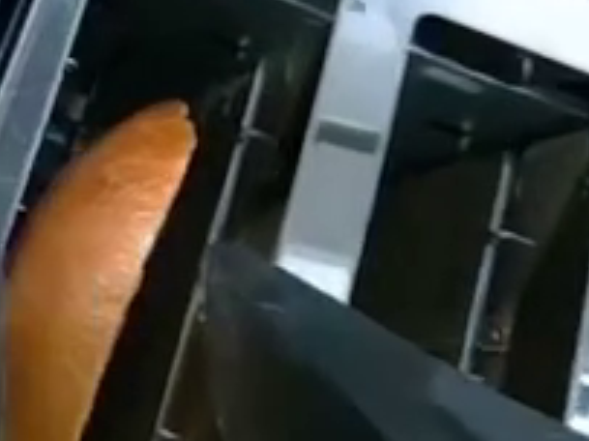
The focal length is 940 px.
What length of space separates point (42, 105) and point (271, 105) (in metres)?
0.036

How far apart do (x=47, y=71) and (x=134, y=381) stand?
0.150ft

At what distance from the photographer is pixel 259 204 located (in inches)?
5.60

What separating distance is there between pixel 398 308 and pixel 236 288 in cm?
6.6

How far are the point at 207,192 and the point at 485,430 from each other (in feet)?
0.252

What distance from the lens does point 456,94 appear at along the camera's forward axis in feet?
0.522

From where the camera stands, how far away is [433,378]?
0.080m

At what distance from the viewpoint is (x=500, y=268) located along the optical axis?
0.525 ft

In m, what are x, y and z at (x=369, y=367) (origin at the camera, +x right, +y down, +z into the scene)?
(0.005, 0.011, 0.080)

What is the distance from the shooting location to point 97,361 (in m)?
0.119

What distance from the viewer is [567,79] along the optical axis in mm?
163

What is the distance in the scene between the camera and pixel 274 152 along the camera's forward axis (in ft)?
0.473

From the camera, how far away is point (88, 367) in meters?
0.119

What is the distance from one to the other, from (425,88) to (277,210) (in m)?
0.034

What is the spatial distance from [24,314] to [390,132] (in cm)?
6.2

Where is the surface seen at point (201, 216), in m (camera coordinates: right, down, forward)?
(-0.014, -0.001, 0.141)

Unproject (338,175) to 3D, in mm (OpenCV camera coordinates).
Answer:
(6, -7, 145)

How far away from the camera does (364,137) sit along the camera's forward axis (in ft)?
0.484
